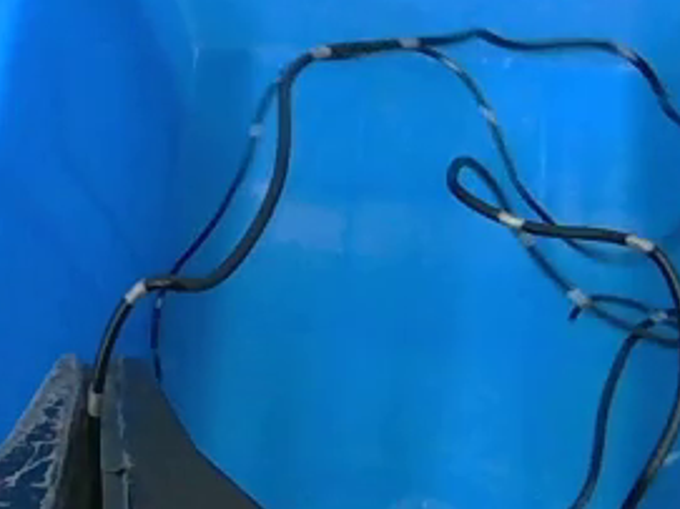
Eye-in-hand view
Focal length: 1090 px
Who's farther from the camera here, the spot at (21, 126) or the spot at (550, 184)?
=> the spot at (550, 184)
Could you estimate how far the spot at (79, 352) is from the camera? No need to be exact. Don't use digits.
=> nineteen centimetres
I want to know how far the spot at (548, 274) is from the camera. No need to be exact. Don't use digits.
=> twenty-five centimetres
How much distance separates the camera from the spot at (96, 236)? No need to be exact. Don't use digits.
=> twenty centimetres
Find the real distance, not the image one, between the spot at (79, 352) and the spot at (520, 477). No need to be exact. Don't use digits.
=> ten centimetres
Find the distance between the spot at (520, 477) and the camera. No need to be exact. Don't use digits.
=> twenty-four centimetres
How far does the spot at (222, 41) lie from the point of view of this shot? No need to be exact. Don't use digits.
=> twenty-six centimetres
